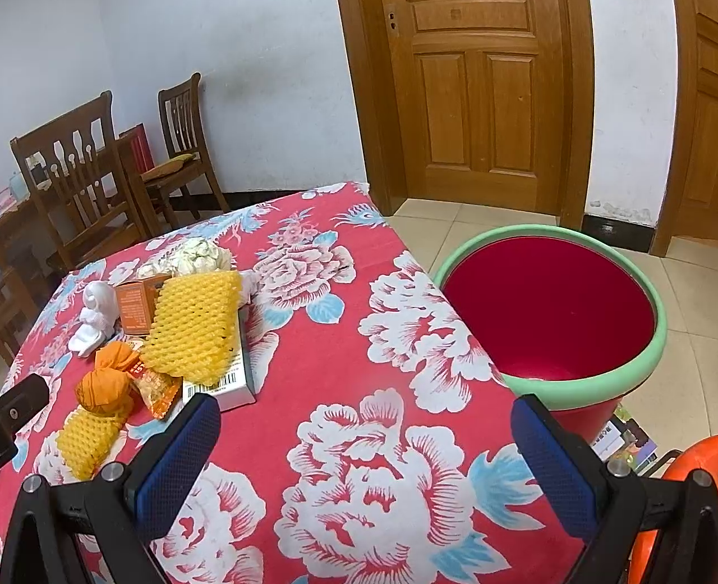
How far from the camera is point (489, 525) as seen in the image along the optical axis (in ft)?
0.444

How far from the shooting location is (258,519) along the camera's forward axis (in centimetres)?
15.6

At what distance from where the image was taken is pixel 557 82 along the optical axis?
1075 mm

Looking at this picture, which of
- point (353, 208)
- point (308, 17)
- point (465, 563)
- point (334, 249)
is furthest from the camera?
point (308, 17)

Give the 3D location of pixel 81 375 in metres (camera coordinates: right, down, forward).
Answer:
(-0.292, 0.085, 0.267)

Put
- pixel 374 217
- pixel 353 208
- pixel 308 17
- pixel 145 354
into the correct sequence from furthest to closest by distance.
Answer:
pixel 308 17 → pixel 353 208 → pixel 374 217 → pixel 145 354

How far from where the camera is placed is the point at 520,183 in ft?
4.725

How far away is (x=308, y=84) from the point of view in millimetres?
1387

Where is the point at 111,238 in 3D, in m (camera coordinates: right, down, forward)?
(-0.931, -0.202, 1.045)

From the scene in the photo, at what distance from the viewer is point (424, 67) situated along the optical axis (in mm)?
1305

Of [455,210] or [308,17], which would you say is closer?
[308,17]

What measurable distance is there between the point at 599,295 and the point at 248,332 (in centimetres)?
39.3

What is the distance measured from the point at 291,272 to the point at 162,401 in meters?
0.182

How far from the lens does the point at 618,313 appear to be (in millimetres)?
318

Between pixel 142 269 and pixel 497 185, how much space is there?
1560 millimetres

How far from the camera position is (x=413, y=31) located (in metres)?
1.210

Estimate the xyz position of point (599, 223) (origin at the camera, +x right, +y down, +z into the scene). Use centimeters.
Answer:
(99.9, -28.9, 116.2)

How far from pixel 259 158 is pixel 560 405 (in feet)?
6.244

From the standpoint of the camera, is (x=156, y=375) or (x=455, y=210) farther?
(x=455, y=210)

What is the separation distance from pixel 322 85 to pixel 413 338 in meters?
1.496

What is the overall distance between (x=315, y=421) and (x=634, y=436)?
1.600ft

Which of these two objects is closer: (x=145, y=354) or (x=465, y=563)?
(x=465, y=563)

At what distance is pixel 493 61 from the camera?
1151 millimetres
